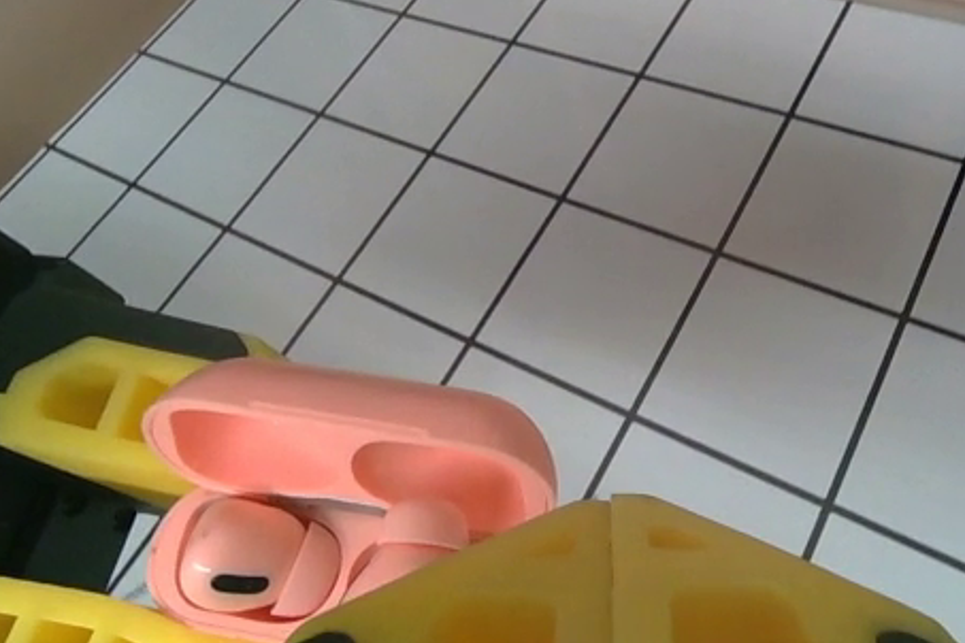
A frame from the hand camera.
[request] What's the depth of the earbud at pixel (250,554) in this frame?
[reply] 11.9 cm
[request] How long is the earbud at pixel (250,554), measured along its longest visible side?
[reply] 2.2 cm
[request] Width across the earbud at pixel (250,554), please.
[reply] 1.4 cm
